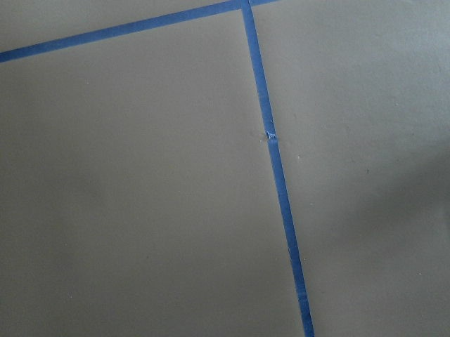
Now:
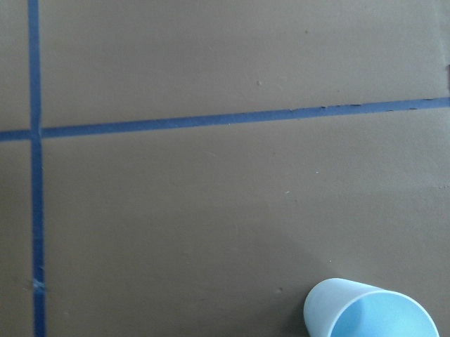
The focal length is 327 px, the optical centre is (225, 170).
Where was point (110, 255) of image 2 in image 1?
[328, 104]
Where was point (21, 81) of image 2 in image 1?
out of view
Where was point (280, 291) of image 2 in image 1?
out of view
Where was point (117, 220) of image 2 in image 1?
[331, 73]
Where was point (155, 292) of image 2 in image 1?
[372, 131]
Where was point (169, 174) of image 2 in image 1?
[372, 24]
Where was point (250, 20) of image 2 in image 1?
out of view
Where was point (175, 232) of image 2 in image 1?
[384, 78]
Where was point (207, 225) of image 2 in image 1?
[412, 68]
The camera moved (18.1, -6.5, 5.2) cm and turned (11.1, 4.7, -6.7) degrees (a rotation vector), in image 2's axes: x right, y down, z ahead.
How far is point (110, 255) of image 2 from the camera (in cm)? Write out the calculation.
In image 1: (328, 104)
Lens distortion: small
With the camera's turn undone = (328, 104) rotated by (-11.1, -4.7, 6.7) degrees = (301, 179)
Disparity in x = 301 - 110 = 191 px
Pixels from centre = 301 - 225 = 76 px
Depth = (focal length × move right - pixels from centre × move ahead) / disparity = (327 × 18.1 - 76 × 5.2) / 191 = (5918.7 - 395.2) / 191 = 5523.5 / 191 = 28.9 cm
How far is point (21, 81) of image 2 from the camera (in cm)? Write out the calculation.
In image 1: out of view, so can't triangulate
Estimated depth ≈ 30.3 cm
